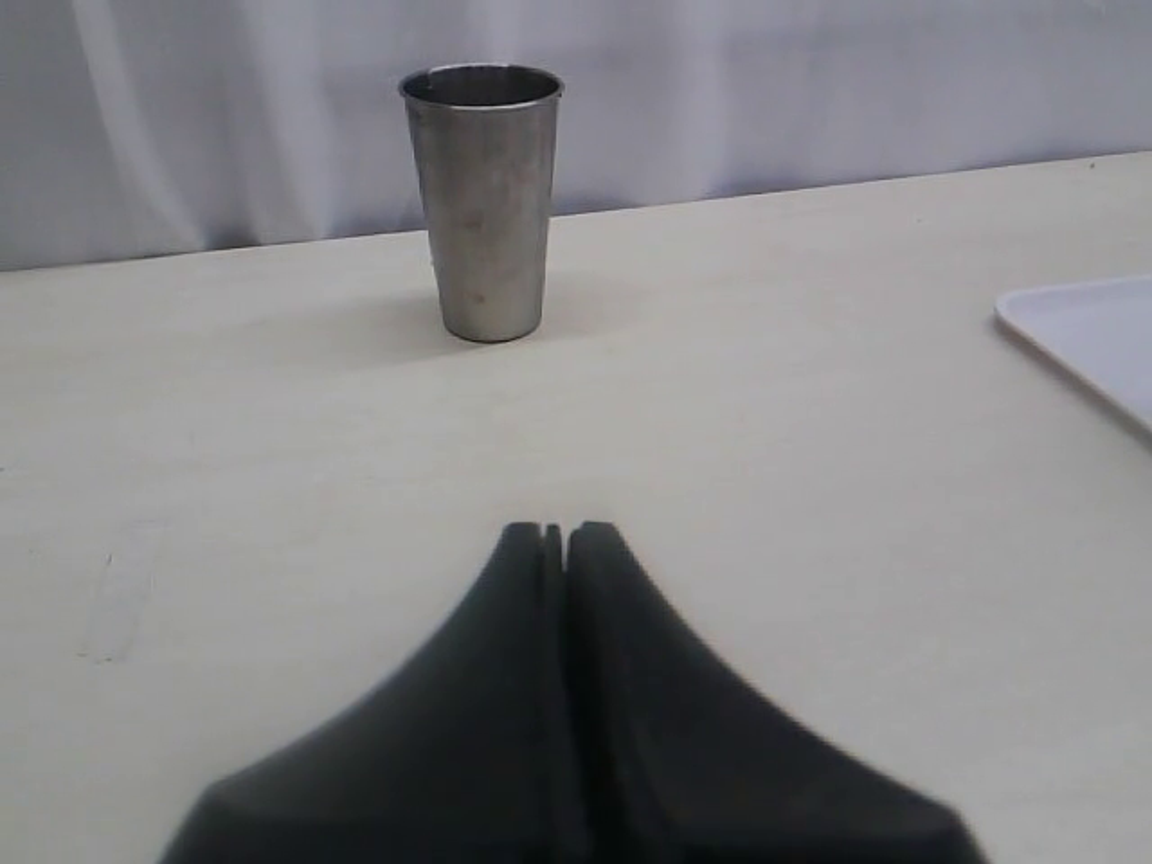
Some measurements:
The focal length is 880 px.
1. The tumbler at (481,204) — how wide is it in reality? Roughly is fine.
Roughly 72 mm.
2. What length does the tumbler at (481,204) have? Roughly is fine.
Roughly 160 mm.
3. What depth would a depth sensor at the camera report for the tumbler at (481,204)? Roughly is fine.
Roughly 470 mm.
4. The tray at (1088,341) — depth? Roughly is fine.
Roughly 523 mm.
